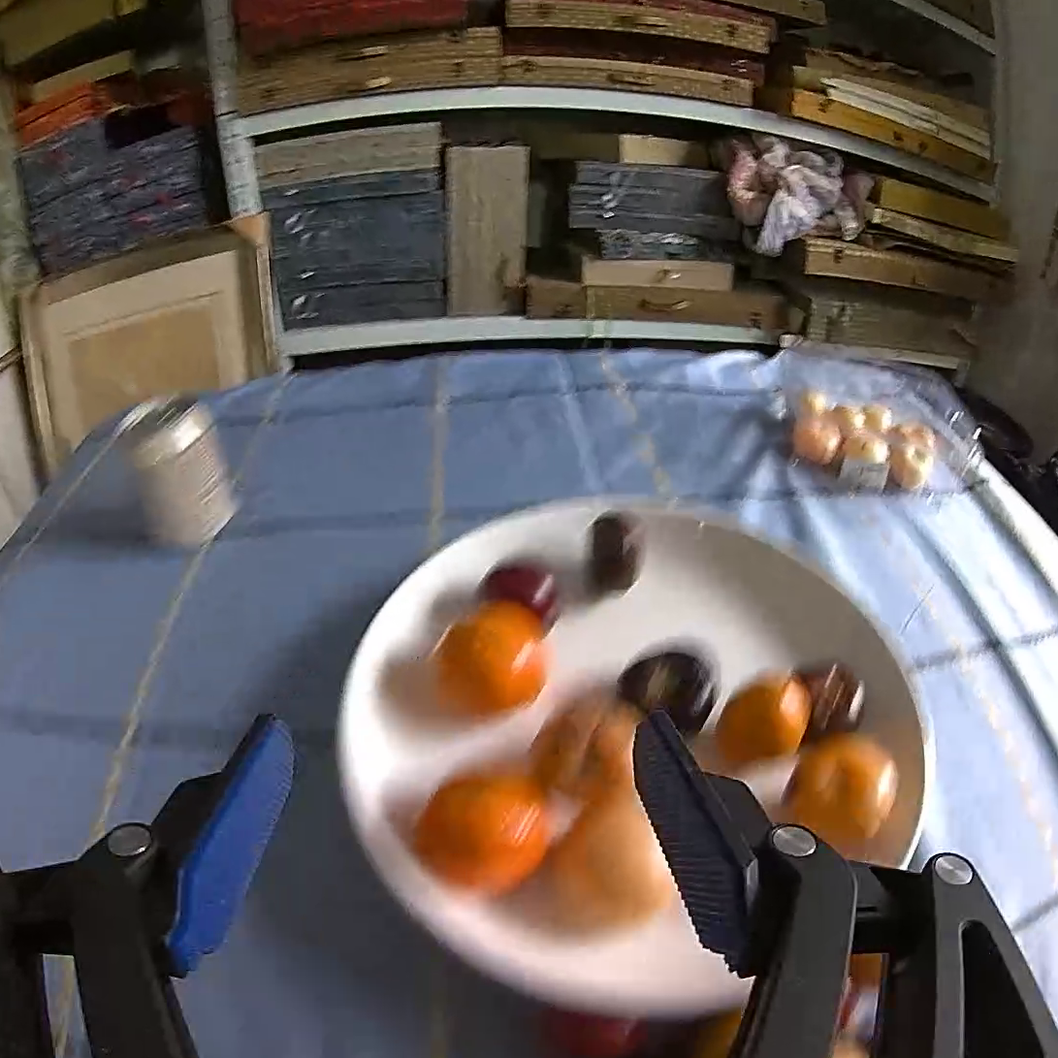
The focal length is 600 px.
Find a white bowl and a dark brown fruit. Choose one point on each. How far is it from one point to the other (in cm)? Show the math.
White bowl: at (722, 592), depth ≈ 30.3 cm
Dark brown fruit: at (615, 534), depth ≈ 29.4 cm
Difference across the image ≈ 7.1 cm
Depth difference = 30.3 − 29.4 = 0.9 cm
Distance = √(difference across the image² + depth difference²) = √(7.1² + 0.9²) = 7.2 cm
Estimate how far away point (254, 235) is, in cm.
102.9
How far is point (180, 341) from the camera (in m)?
1.120
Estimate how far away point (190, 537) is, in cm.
36.8
